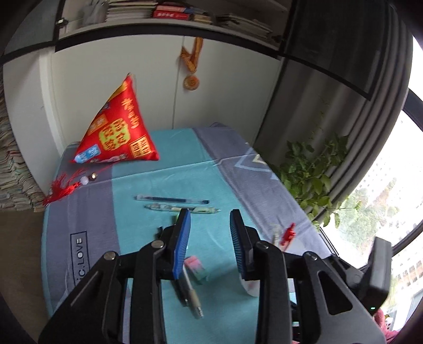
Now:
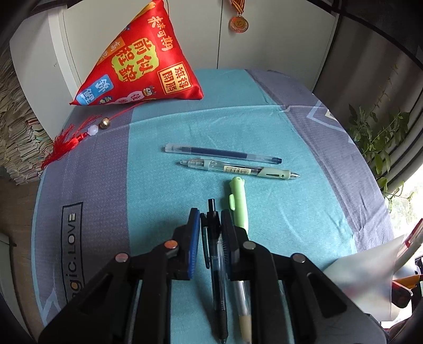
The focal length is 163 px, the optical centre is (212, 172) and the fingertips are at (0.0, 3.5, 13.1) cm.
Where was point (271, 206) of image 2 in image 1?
[201, 229]
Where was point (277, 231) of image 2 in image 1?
[206, 243]
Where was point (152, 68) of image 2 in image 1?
[125, 141]
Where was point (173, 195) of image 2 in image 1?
[144, 225]
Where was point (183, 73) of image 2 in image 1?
[146, 143]
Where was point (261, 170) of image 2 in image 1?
[194, 208]
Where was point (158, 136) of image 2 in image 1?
[131, 189]
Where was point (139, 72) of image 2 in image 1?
[117, 144]
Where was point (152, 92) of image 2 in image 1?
[125, 157]
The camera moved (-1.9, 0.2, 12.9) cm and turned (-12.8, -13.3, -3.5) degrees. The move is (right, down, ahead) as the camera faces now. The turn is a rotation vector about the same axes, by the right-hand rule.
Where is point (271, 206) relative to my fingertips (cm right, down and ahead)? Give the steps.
Same point in image 1: (201, 229)
Lens distortion: too large to triangulate
Depth by eye ≈ 16.1 cm
Right of the camera ≈ 6.2 cm
Down from the camera ≈ 3.6 cm
From the fingertips = (right, down, depth) − fingertips = (6.2, 3.6, 16.1) − (0.0, 3.5, 13.1) = (6.2, 0.1, 3.0) cm
Between the fingers? no
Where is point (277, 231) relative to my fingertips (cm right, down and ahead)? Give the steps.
Same point in image 1: (206, 243)
Lens distortion: too large to triangulate
Depth by eye ≈ 14.6 cm
Right of the camera ≈ 6.6 cm
Down from the camera ≈ 5.9 cm
From the fingertips = (right, down, depth) − fingertips = (6.6, 5.9, 14.6) − (0.0, 3.5, 13.1) = (6.6, 2.4, 1.5) cm
Between the fingers? no
